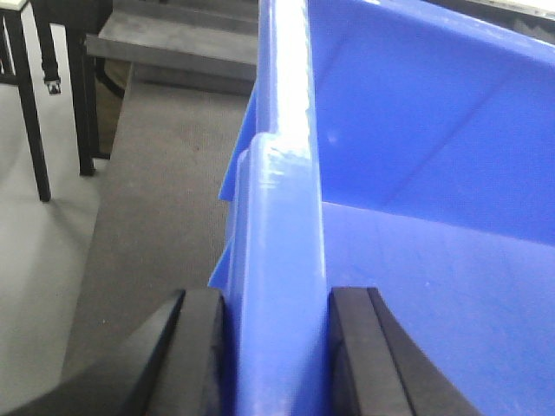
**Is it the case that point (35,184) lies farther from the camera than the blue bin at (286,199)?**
yes

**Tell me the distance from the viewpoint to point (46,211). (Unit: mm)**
1658 millimetres.

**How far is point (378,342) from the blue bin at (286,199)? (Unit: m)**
Best guess: 0.045 metres.

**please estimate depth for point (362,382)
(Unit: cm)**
I'd say 7.0 centimetres.

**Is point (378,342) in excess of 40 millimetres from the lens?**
yes

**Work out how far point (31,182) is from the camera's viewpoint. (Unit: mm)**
1731 millimetres.

